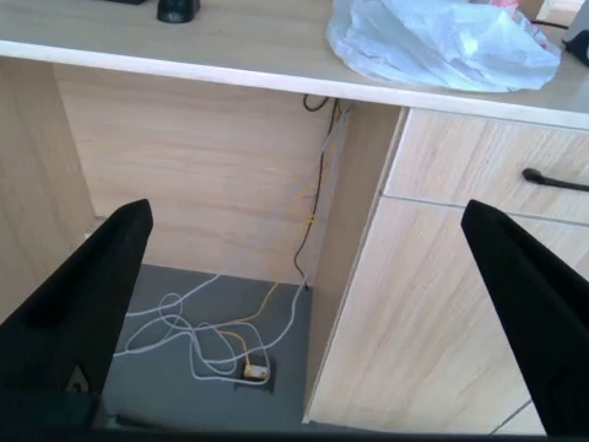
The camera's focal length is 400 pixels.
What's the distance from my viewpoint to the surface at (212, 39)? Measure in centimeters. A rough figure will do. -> The camera is 50 cm from the surface at (212, 39).
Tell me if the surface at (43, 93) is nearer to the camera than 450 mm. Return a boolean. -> False
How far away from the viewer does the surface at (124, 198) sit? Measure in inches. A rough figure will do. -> I'd estimate 46 in.
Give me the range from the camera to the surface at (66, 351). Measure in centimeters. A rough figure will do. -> Roughly 7 cm.
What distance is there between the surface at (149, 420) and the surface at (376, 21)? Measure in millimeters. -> About 1051 mm, straight-line.
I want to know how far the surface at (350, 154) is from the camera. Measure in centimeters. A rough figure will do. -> Its depth is about 84 cm.
